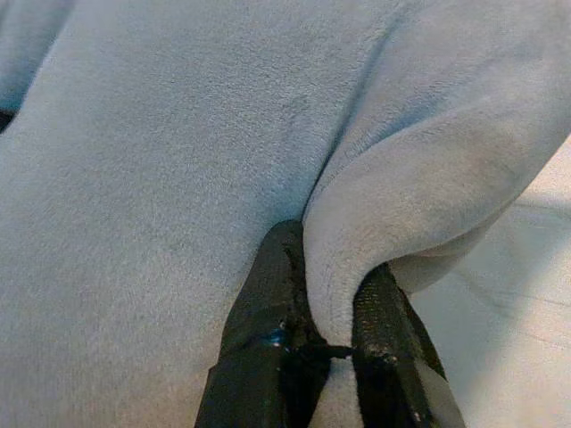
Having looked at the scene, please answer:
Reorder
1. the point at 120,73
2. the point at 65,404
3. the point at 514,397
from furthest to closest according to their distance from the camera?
the point at 514,397 → the point at 120,73 → the point at 65,404

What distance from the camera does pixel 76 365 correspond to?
0.269ft

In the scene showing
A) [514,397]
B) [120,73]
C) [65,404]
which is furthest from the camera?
[514,397]

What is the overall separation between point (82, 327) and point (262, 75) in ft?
0.260

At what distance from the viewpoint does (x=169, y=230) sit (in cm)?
9.4

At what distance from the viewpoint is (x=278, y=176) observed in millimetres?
98

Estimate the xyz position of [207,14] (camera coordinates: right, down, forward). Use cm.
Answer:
(-2.2, -5.8, 10.4)

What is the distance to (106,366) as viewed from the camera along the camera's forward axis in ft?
0.269

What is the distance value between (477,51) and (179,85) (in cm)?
8.2

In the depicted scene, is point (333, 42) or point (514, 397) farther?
point (514, 397)

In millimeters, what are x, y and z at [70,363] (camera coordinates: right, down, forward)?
(-49, 34, 82)

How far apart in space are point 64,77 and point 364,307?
0.110 meters

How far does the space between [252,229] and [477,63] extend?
73 millimetres

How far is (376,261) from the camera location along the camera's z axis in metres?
0.066

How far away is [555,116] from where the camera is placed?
0.294 ft

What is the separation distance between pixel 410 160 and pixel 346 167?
1.6cm

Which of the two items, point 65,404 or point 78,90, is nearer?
point 65,404

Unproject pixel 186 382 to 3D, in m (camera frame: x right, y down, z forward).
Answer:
(-0.021, 0.037, 0.079)

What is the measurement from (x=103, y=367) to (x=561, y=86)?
0.131m

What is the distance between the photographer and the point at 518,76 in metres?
0.093

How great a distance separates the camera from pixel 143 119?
0.102 meters

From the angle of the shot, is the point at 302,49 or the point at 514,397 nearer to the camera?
the point at 302,49

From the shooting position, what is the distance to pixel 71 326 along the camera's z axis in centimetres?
8.5
